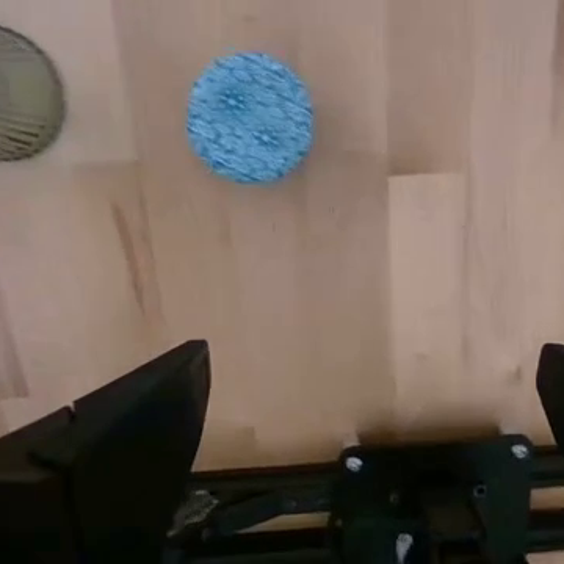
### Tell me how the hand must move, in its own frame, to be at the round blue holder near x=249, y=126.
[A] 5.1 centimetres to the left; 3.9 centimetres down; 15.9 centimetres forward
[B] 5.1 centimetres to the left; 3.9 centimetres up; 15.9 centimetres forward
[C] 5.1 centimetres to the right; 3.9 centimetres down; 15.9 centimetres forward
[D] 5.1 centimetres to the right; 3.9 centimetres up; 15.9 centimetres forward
B

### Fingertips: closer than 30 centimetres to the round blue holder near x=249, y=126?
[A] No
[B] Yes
B

